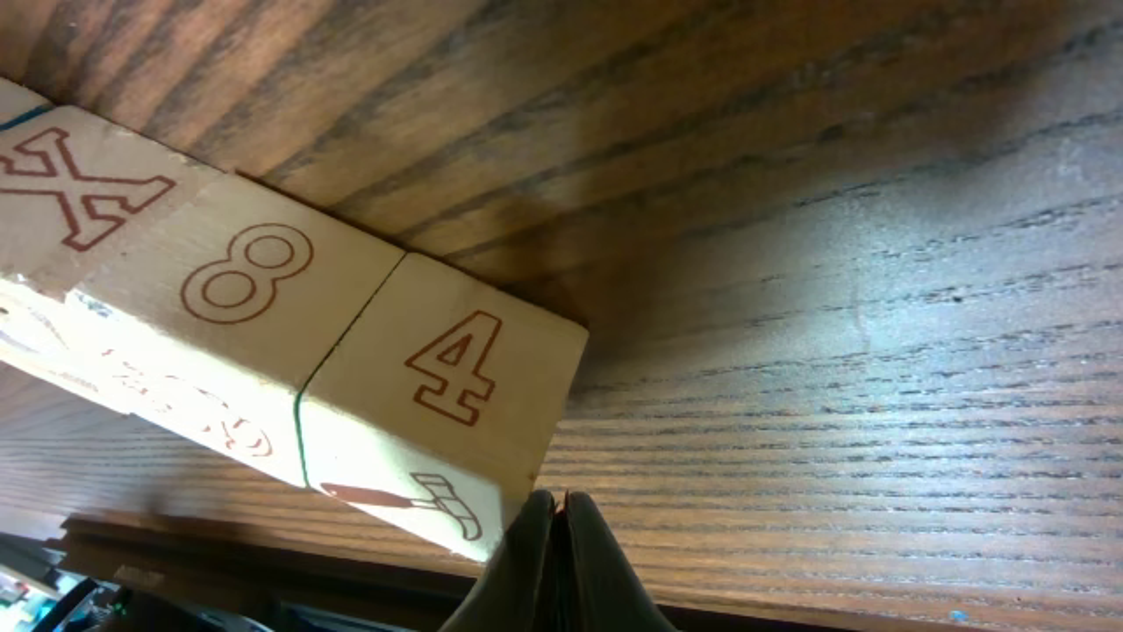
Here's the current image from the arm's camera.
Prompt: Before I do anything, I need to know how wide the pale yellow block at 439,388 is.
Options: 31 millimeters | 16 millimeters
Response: 31 millimeters

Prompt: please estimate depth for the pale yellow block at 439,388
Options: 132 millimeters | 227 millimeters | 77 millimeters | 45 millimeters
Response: 77 millimeters

